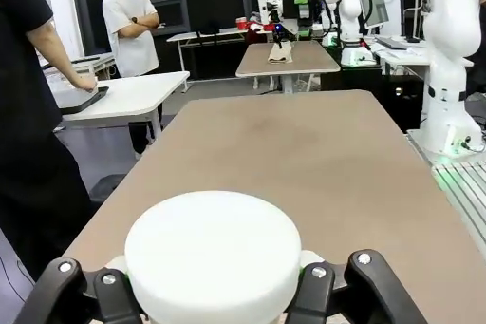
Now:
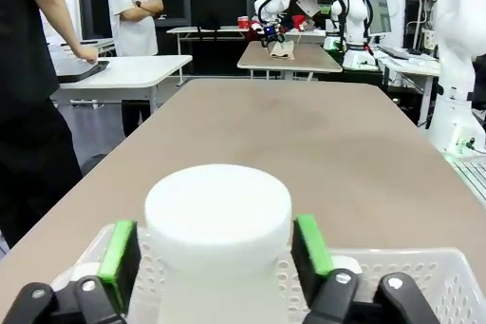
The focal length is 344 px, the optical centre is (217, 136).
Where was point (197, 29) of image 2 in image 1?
[197, 35]
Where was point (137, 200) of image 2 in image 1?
hidden
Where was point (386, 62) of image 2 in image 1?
[384, 55]
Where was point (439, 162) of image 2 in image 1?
[424, 178]
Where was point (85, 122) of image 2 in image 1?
[95, 137]
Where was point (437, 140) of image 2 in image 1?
[431, 142]
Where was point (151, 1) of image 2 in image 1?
[147, 15]
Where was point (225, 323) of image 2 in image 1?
out of view
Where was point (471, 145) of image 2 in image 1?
[466, 145]
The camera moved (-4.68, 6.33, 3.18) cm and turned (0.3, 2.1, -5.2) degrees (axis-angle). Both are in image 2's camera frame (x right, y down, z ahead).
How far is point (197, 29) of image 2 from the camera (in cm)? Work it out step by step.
Same point in image 1: (197, 35)
Lens distortion: small
Corrected for the turn = (197, 35) rotated by (-0.3, -2.1, 5.2) degrees = (194, 35)
Parallax in y = 35 − 29 = 6 px, too small to triangulate
Estimated depth ≈ 441.0 cm
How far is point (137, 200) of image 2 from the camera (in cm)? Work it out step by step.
Same point in image 1: hidden, so can't triangulate
Estimated depth ≈ 42.6 cm
